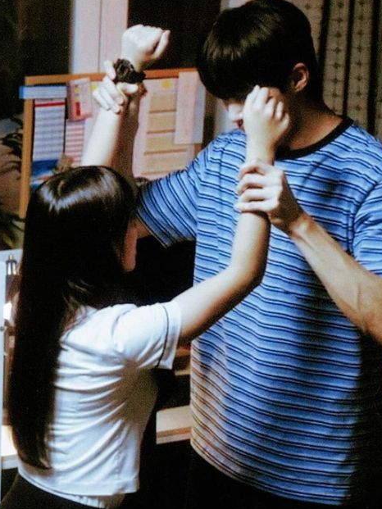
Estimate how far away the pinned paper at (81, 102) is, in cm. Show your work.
Edges: (78, 79), (80, 121)
Real size ≈ 11.7 cm
Size in the image = √((80 - 78)² + (121 - 79)²) = 42 px
Focal length ≈ 1040 px
Distance = focal length · real size / size in the image = 1040 · 11.7 / 42 = 289.7 cm
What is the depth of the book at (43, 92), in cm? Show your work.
Edges: (19, 93), (67, 92)
Real size ≈ 12.9 cm
Size in the image = √((67 - 19)² + (93 - 92)²) = 48 px
Distance = focal length · real size / size in the image = 1040 · 12.9 / 48 = 279.5 cm
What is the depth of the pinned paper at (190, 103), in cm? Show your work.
Edges: (192, 71), (188, 145)
Real size ≈ 22.4 cm
Size in the image = √((192 - 188)² + (145 - 71)²) = 74 px
Distance = focal length · real size / size in the image = 1040 · 22.4 / 74 = 314.8 cm
